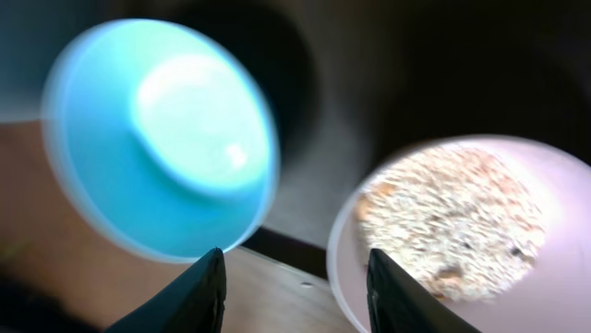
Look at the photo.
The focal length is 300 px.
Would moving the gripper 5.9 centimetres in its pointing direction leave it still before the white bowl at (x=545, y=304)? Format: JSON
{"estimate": false}

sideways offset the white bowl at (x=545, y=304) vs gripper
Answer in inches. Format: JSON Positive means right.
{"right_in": 4.9}

